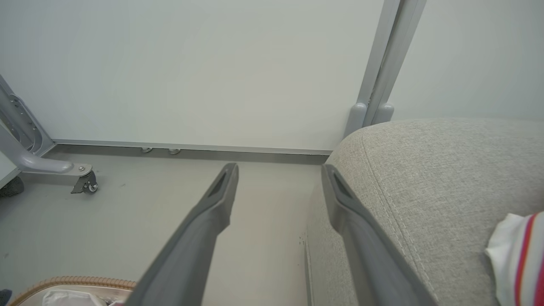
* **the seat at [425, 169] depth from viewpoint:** 0.196 m
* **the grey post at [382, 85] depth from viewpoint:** 0.501 m
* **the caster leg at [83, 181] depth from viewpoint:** 0.559 m
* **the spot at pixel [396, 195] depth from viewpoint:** 0.189 m
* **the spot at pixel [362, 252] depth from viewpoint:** 0.065 m
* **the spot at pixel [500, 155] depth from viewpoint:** 0.192 m
